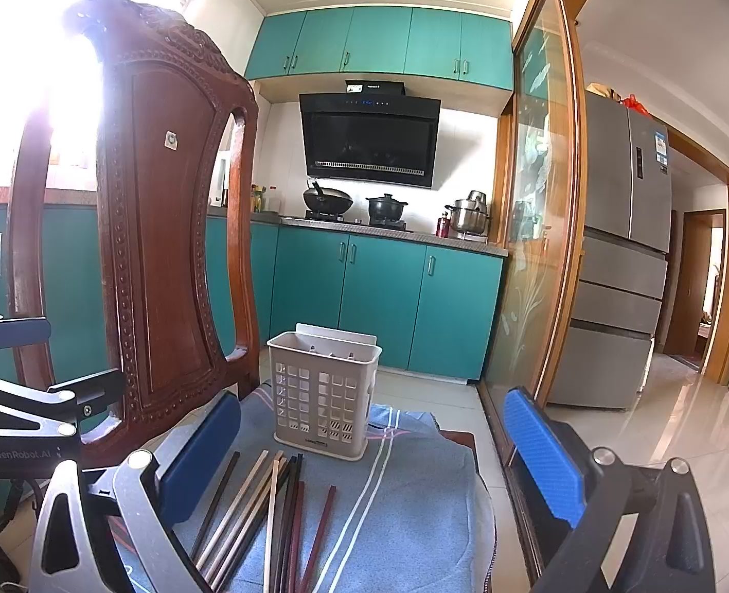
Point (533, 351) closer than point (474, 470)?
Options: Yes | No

No

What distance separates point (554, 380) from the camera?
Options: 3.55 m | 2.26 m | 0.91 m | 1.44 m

1.44 m

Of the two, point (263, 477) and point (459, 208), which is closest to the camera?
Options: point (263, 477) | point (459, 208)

point (263, 477)

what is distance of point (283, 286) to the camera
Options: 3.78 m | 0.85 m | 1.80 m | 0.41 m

1.80 m

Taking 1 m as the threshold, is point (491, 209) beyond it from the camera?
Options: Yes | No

Yes

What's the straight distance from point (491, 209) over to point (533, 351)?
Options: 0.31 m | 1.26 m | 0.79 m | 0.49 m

1.26 m

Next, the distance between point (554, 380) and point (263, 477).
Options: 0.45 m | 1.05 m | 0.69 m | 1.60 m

1.60 m

